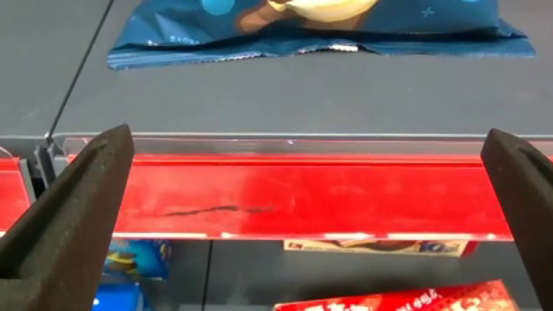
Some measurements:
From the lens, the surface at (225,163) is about 19.0 cm away.
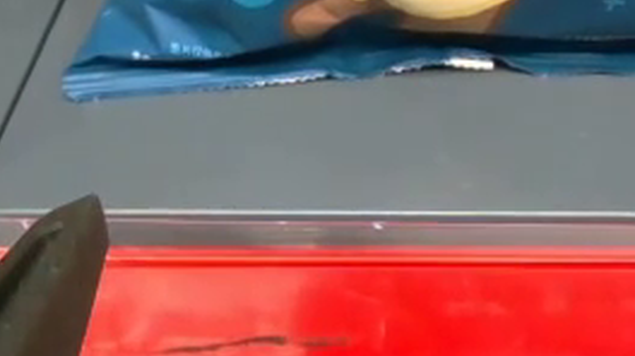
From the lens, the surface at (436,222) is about 18.9 cm away.
